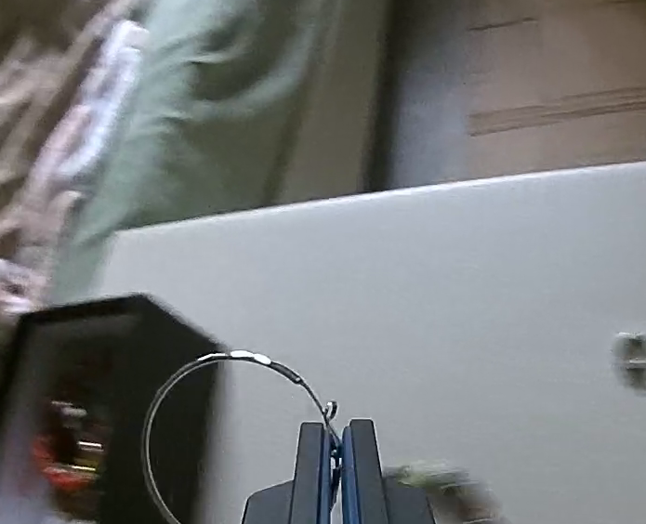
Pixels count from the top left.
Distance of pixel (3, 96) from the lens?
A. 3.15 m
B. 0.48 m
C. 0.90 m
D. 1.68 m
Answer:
B
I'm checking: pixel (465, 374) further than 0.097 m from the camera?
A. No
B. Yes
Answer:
B
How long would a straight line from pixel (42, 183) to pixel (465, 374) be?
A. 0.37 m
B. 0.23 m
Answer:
A
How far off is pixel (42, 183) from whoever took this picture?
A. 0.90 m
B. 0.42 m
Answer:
B
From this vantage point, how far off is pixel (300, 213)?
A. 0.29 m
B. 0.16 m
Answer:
A
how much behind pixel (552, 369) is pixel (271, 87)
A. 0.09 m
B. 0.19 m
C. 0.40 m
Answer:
C
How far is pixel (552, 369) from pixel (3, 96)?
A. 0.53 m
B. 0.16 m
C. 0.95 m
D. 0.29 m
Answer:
A
